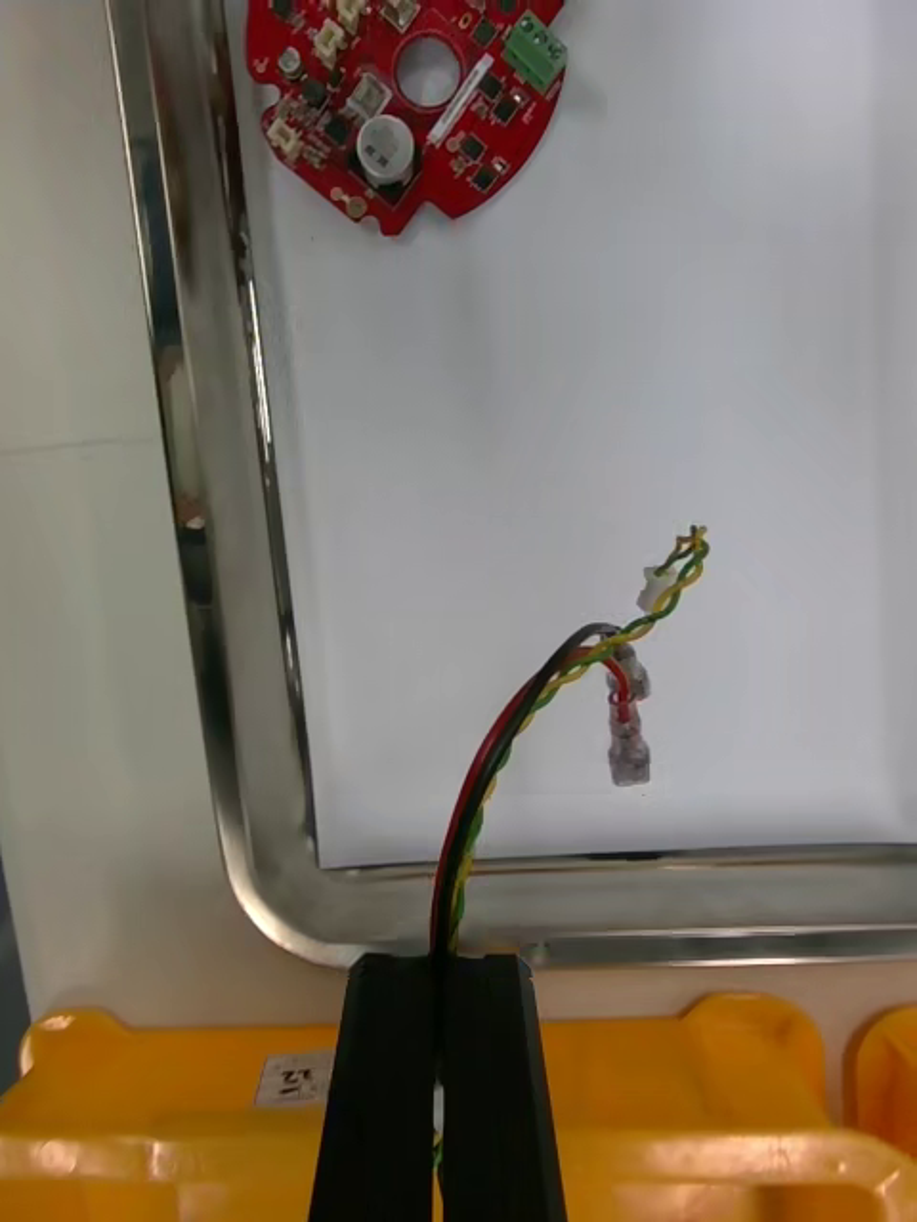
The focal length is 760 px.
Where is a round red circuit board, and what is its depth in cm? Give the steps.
Location: (325, 69)
Endpoints: (262, 117), (551, 117)
Size in pixels = 551 - 262 = 289 px
Real size ≈ 8.4 cm
Depth = focal length · real size / size in pixels = 760 · 8.4 / 289 = 22.1 cm
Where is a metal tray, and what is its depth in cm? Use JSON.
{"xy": [176, 73], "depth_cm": 21.2}
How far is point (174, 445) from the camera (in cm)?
21.7
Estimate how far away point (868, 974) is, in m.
0.253
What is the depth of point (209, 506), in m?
0.222
